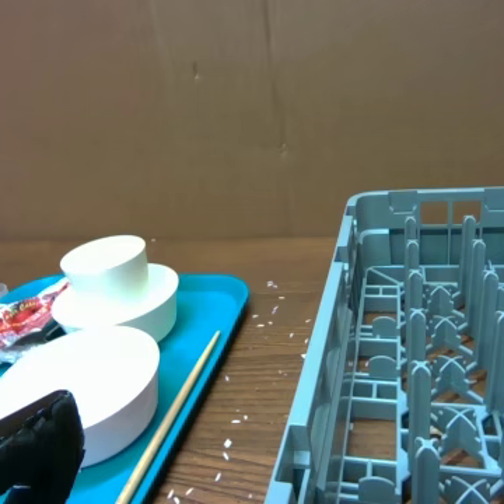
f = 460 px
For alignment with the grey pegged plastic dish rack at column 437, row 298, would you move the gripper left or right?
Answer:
right
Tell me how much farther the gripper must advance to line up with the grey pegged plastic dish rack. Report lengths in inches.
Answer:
11.0
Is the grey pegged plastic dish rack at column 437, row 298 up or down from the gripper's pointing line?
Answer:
down
